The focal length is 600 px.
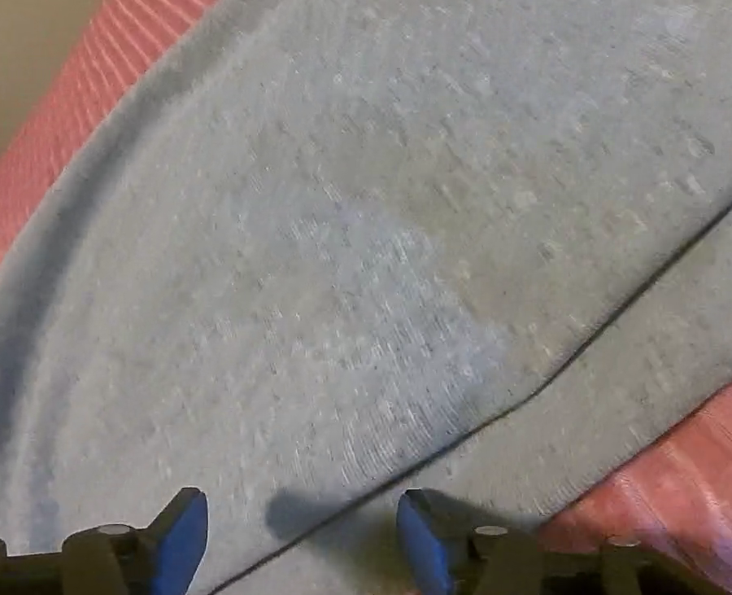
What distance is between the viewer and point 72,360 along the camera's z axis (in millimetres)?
276

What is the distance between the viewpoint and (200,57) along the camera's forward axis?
26.9 centimetres

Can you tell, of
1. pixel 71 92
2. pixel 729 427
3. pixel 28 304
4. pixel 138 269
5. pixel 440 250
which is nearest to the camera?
pixel 729 427

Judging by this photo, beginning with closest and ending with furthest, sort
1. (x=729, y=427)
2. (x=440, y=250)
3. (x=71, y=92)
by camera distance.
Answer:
(x=729, y=427)
(x=440, y=250)
(x=71, y=92)

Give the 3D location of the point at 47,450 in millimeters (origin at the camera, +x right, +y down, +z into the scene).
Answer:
(-159, 74, 267)

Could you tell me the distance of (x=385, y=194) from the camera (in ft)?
0.58

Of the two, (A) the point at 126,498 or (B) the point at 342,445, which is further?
(A) the point at 126,498

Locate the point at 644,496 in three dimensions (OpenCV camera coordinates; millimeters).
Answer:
(58, 38, 110)

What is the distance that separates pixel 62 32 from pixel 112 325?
1.67 meters

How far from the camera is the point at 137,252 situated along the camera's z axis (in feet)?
0.85

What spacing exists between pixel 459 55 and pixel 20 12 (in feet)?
5.78

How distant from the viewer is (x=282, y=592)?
16.3 cm

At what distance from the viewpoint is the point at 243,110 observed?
0.772 ft

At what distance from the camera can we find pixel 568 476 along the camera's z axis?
122mm

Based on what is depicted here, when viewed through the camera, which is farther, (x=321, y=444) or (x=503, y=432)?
(x=321, y=444)

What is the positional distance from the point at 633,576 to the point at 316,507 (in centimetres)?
10.5

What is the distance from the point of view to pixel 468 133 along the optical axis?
0.16m

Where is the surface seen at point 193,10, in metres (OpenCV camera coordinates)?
(-0.086, -0.155, 0.290)

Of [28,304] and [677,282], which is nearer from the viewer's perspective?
[677,282]

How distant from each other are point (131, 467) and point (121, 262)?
0.319 ft

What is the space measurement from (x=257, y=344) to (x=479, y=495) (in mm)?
94

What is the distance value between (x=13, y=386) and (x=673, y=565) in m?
0.33

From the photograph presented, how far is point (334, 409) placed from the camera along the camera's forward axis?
170mm
